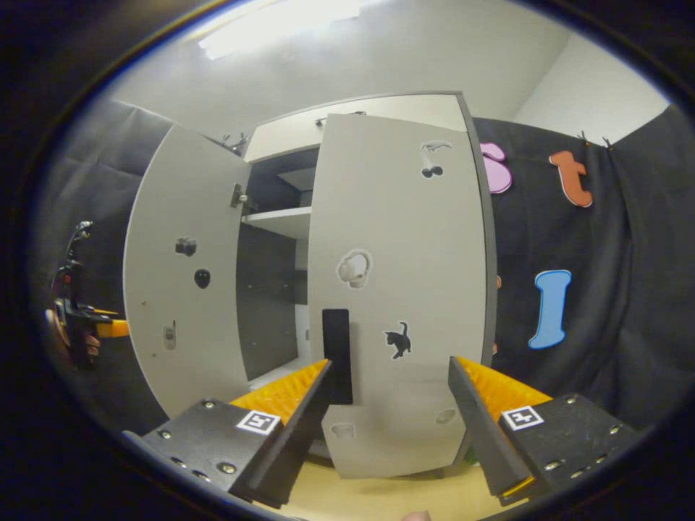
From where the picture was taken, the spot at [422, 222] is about 0.297 metres away.
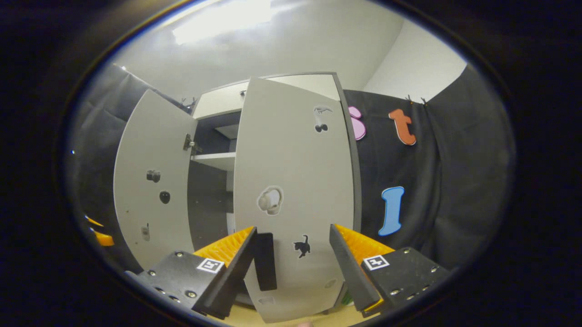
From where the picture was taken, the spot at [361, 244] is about 0.098 metres away.
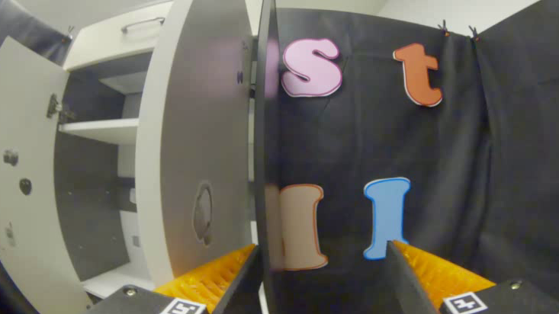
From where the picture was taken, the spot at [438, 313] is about 0.059 metres away.
